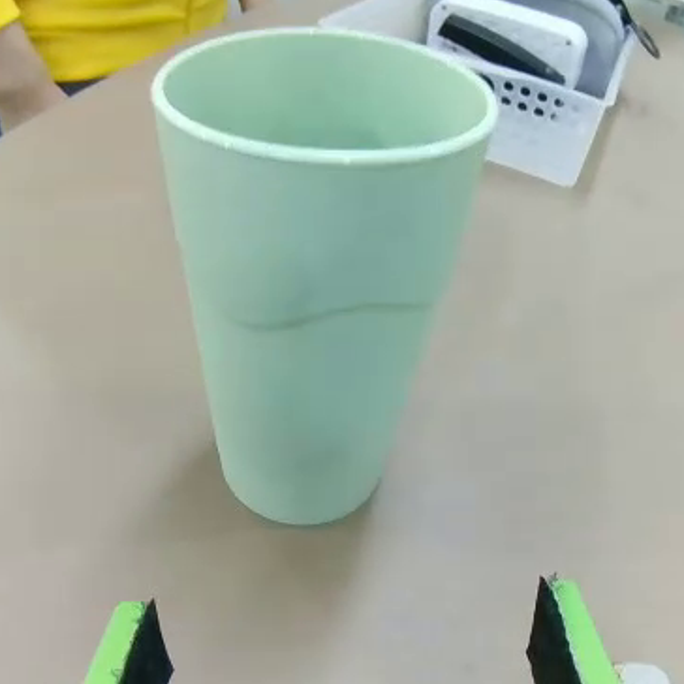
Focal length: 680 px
the depth at the cup at 324,279?
[A] 0.100 m [B] 0.155 m
B
Would you say the cup at 324,279 is wider than 0.2 m?
[A] Yes [B] No
B
